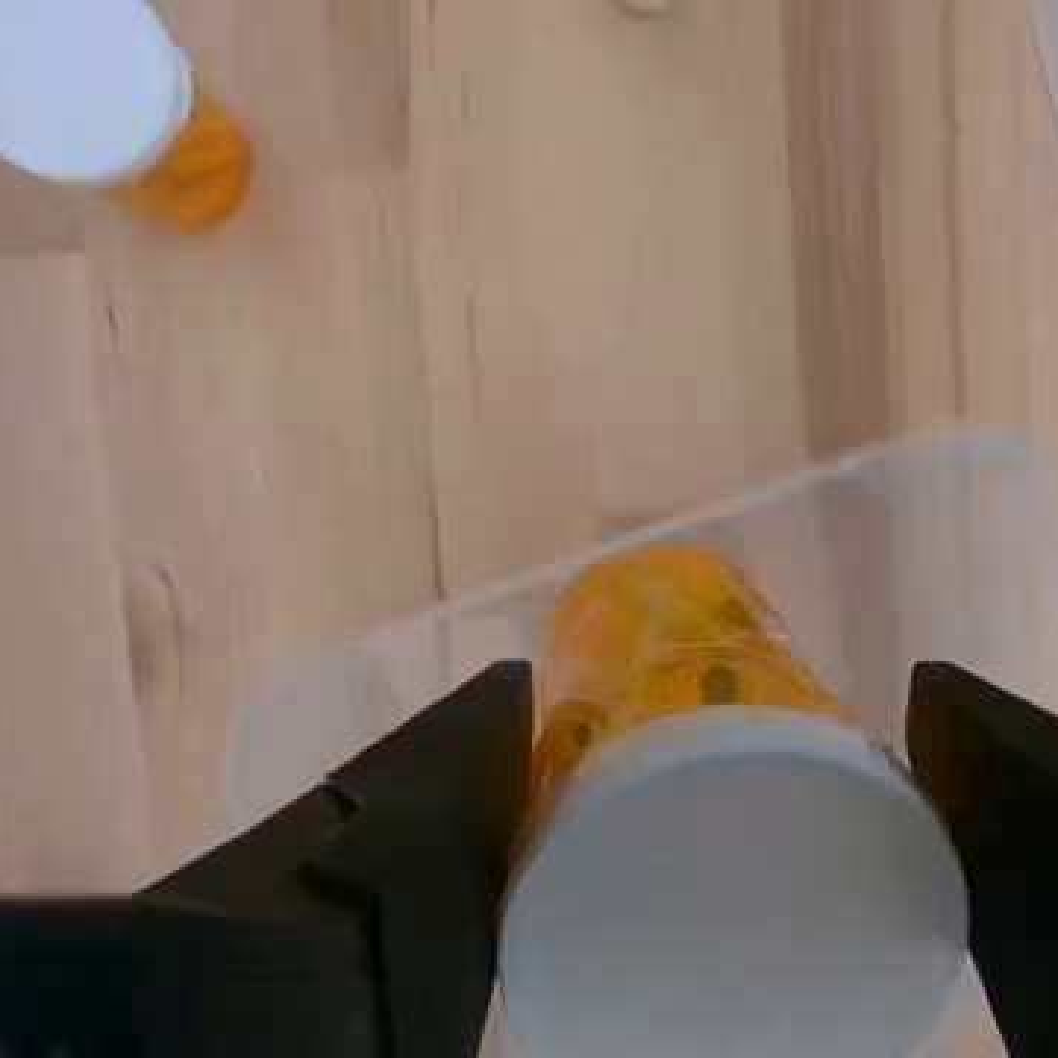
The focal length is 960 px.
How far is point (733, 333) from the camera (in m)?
0.286
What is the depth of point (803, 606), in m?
0.295
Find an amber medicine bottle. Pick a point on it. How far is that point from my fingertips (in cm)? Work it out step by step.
Where the fingertips would meet: pixel (739, 698), depth ≈ 10.9 cm
Amber medicine bottle: pixel (695, 768), depth ≈ 7.9 cm
Forward = object depth - fingertip depth = 7.9 - 10.9 = -3.0 cm
Right of the fingertips ≈ -0.7 cm
Down from the fingertips ≈ 0.1 cm
Straight-line distance = √(forward² + right² + down²) = √((-3.0)² + (-0.7)² + 0.1²) = 3.1 cm
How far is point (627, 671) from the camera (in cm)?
10.0
